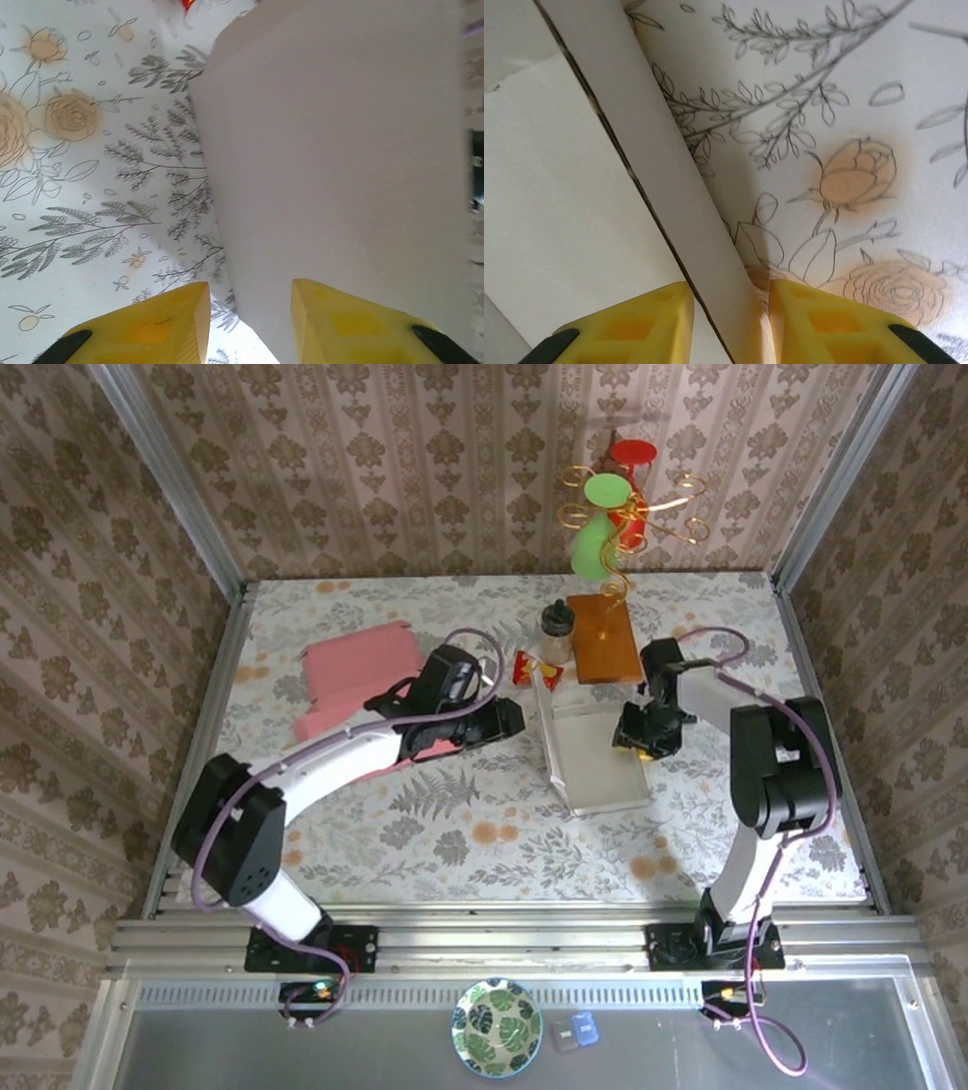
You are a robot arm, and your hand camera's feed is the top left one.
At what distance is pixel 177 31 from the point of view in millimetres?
218

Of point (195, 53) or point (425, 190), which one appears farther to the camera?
point (195, 53)

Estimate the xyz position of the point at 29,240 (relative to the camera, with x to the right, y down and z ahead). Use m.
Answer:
(-0.115, 0.032, 0.164)

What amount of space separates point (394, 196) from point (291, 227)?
0.064m

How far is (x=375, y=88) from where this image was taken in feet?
0.311

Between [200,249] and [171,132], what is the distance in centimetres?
9.1

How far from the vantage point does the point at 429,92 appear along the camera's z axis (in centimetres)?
8.2

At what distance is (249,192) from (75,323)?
0.423 feet

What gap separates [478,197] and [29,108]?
29.4cm

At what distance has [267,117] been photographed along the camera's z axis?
0.146 metres

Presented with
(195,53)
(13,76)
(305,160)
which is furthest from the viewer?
(195,53)

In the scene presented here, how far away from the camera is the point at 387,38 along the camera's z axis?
86 millimetres

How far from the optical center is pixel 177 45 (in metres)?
0.218

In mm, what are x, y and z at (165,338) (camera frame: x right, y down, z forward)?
(-16, 33, 64)

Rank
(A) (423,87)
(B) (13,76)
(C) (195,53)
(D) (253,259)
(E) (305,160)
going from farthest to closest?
1. (C) (195,53)
2. (D) (253,259)
3. (B) (13,76)
4. (E) (305,160)
5. (A) (423,87)

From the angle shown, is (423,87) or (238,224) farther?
(238,224)

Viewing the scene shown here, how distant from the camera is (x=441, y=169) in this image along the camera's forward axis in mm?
85

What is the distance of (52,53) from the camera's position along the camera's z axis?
0.169 metres

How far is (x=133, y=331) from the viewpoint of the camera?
2.83 inches

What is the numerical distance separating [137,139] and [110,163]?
0.078 ft

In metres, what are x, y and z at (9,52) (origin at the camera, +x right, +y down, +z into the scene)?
(-0.120, -0.067, 0.157)

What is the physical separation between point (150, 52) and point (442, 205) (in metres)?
0.193
